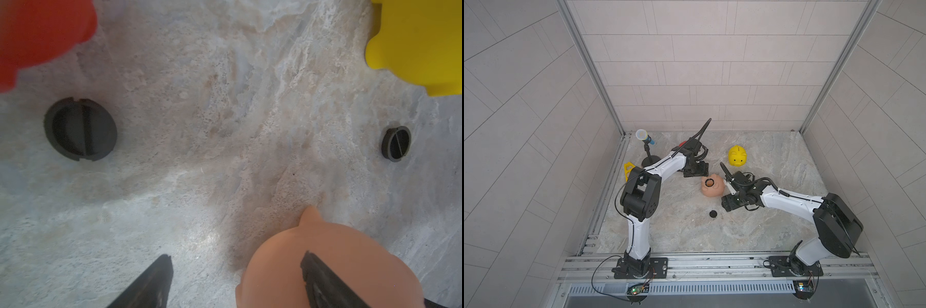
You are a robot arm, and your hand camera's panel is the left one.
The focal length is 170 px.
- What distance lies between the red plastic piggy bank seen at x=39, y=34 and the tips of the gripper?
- 0.122 metres
